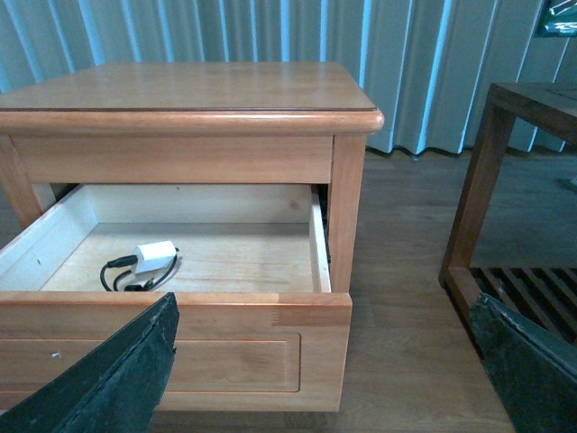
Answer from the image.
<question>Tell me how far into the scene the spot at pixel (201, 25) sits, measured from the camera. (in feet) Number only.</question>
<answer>4.5</answer>
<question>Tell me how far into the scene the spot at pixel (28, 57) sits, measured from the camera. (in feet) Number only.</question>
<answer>4.3</answer>
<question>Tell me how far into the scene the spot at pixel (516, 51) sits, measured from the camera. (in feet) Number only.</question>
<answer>4.7</answer>
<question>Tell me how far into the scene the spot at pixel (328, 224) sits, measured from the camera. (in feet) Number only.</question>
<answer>1.5</answer>
